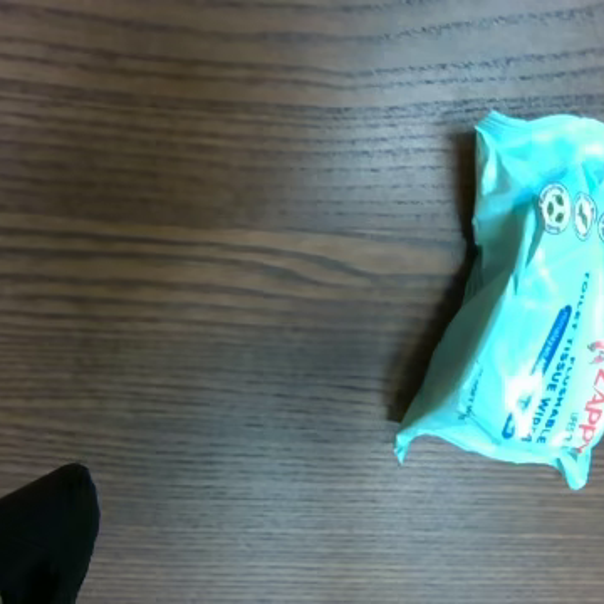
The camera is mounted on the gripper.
Along the direction of approach, how far does the teal packet at [584, 223] lie ahead of the tips in millimeters? Just the number.
83
For this frame, decide whether the end effector is aligned with the teal packet at [584, 223] to within 40 millimetres. Return a boolean.
False
